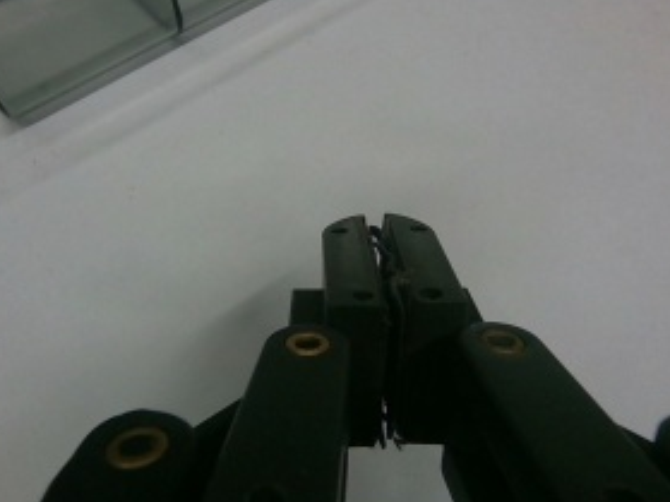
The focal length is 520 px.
Query: What depth does the camera see the box located at [56, 39] at? Measure in cm.
Result: approximately 14.9 centimeters
Query: Could you check which is nearer to the camera, pixel [447, 116] or pixel [560, 366]?
Result: pixel [560, 366]
Query: Which of these two is further from the camera: pixel [308, 114], pixel [663, 284]?
Result: pixel [308, 114]
Query: How far does the camera sit from pixel [623, 3]? Measure in cm.
Result: approximately 19.6 centimeters
Query: Can you tell how far pixel [339, 181] is from the camera? Measure in cm.
Result: approximately 15.7 centimeters
